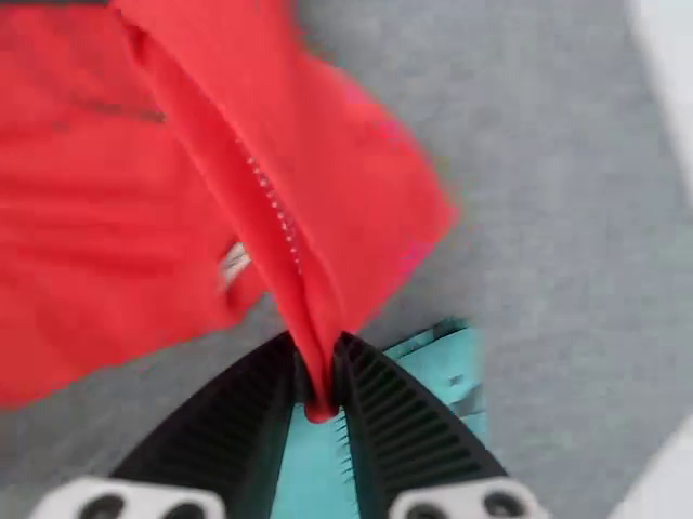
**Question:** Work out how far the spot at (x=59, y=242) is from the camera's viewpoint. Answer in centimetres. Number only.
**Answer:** 20.0

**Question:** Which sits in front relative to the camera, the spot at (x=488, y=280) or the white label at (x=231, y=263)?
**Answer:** white label at (x=231, y=263)

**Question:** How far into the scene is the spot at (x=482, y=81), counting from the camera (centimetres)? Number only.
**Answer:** 30.6

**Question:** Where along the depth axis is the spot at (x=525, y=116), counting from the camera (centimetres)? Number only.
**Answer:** 32.9

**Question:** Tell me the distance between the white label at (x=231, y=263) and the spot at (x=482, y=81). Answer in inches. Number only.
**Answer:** 7.7

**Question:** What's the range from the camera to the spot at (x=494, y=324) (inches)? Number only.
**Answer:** 13.9

